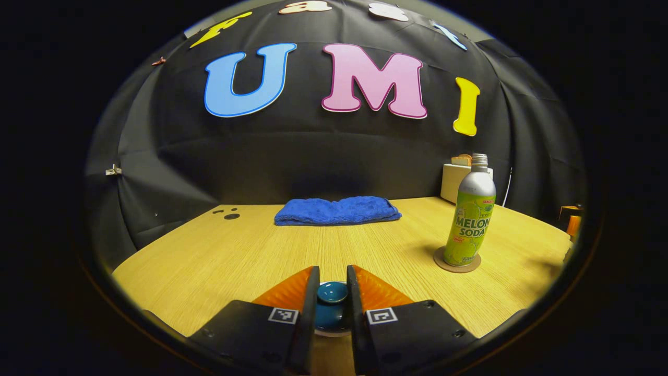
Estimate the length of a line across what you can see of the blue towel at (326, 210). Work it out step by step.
Real size ≈ 32.6 cm
Opposite edges: (277, 213), (396, 208)
Size in the image = √((396 − 277)² + (213 − 208)²) = 119 px
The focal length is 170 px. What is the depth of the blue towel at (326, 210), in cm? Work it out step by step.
Depth = focal length × real size / size in the image = 170 × 32.6 / 119 = 46.6 cm
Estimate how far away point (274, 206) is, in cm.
58.4
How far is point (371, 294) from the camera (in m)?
0.084
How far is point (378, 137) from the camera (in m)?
0.531
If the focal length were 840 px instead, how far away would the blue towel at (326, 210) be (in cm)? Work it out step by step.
Depth = focal length × real size / size in the image = 840 × 32.6 / 119 = 230.1 cm
